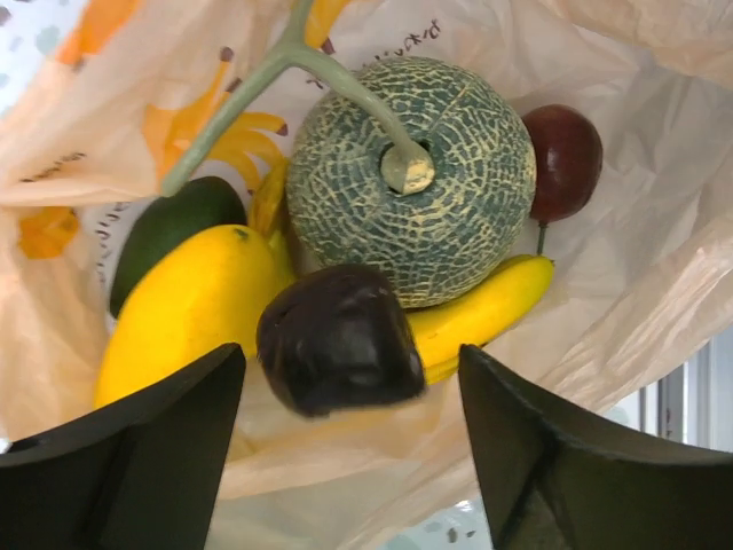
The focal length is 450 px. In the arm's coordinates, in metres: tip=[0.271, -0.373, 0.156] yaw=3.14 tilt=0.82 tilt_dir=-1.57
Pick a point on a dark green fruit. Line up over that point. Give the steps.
Dark green fruit: pixel (172, 224)
Going straight down, the gripper lands at: (349, 352)
Offset right in the picture ≈ -0.095 m
Offset up in the picture ≈ 0.051 m
Picture right, in the arm's axes = (cos(yaw), sin(yaw)) = (cos(3.14), sin(3.14)) = (-1.000, 0.002)
Picture up, in the arm's axes = (-sin(yaw), cos(yaw)) = (-0.002, -1.000)
Move = offset right × picture right + offset up × picture up = -0.095 × (-1.000, 0.002) + 0.051 × (-0.002, -1.000) = (0.095, -0.051) m
Target = tip + move = (0.271, -0.373) + (0.095, -0.051) = (0.366, -0.424) m
Length of the move = √(0.095² + (-0.051)²) = 0.108 m
Lined up before the move (within 0.02 m)? 0.108 ≥ 0.02, so no
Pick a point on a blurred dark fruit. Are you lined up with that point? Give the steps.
Blurred dark fruit: pixel (338, 338)
Going straight down, the gripper lands at: (349, 352)
Offset right in the picture ≈ -0.001 m
Offset up in the picture ≈ 0.009 m
Picture right, in the arm's axes = (cos(yaw), sin(yaw)) = (cos(3.14), sin(3.14)) = (-1.000, 0.002)
Picture up, in the arm's axes = (-sin(yaw), cos(yaw)) = (-0.002, -1.000)
Move = offset right × picture right + offset up × picture up = -0.001 × (-1.000, 0.002) + 0.009 × (-0.002, -1.000) = (0.001, -0.009) m
Target = tip + move = (0.271, -0.373) + (0.001, -0.009) = (0.272, -0.382) m
Length of the move = √(0.001² + (-0.009)²) = 0.009 m
Lined up (within 0.02 m)? 0.009 < 0.02, so yes
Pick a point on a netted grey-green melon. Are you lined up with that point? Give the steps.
Netted grey-green melon: pixel (410, 178)
Going straight down, the gripper lands at: (349, 352)
Offset right in the picture ≈ 0.022 m
Offset up in the picture ≈ 0.063 m
Picture right, in the arm's axes = (cos(yaw), sin(yaw)) = (cos(3.14), sin(3.14)) = (-1.000, 0.002)
Picture up, in the arm's axes = (-sin(yaw), cos(yaw)) = (-0.002, -1.000)
Move = offset right × picture right + offset up × picture up = 0.022 × (-1.000, 0.002) + 0.063 × (-0.002, -1.000) = (-0.022, -0.063) m
Target = tip + move = (0.271, -0.373) + (-0.022, -0.063) = (0.249, -0.436) m
Length of the move = √((-0.022)² + (-0.063)²) = 0.067 m
Lined up (within 0.02 m)? 0.067 ≥ 0.02, so no
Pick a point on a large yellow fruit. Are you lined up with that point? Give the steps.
Large yellow fruit: pixel (189, 304)
Going straight down, the gripper lands at: (349, 352)
Offset right in the picture ≈ -0.068 m
Offset up in the picture ≈ 0.013 m
Picture right, in the arm's axes = (cos(yaw), sin(yaw)) = (cos(3.14), sin(3.14)) = (-1.000, 0.002)
Picture up, in the arm's axes = (-sin(yaw), cos(yaw)) = (-0.002, -1.000)
Move = offset right × picture right + offset up × picture up = -0.068 × (-1.000, 0.002) + 0.013 × (-0.002, -1.000) = (0.068, -0.013) m
Target = tip + move = (0.271, -0.373) + (0.068, -0.013) = (0.339, -0.386) m
Length of the move = √(0.068² + (-0.013)²) = 0.069 m
Lined up (within 0.02 m)? 0.069 ≥ 0.02, so no
